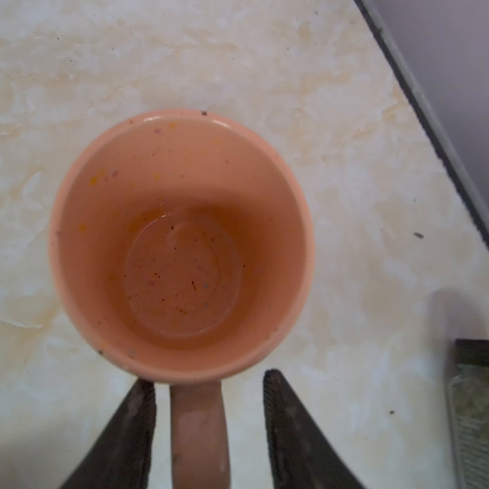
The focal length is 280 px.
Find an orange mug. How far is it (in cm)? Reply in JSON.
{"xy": [184, 251], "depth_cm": 17.9}
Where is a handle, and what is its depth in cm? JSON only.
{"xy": [200, 456], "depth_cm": 8.2}
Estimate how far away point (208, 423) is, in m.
0.087
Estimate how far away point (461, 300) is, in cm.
19.6
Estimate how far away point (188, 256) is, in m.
0.178
